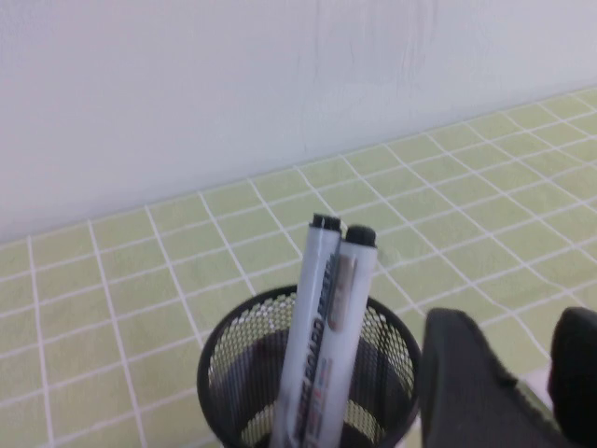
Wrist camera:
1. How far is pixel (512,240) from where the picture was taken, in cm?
44.2 cm
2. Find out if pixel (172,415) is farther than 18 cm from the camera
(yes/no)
yes
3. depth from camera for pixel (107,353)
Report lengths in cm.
37.7 cm
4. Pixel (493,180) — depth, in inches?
20.1 in
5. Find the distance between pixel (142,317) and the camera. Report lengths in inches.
15.7 in
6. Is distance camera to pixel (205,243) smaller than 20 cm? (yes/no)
no
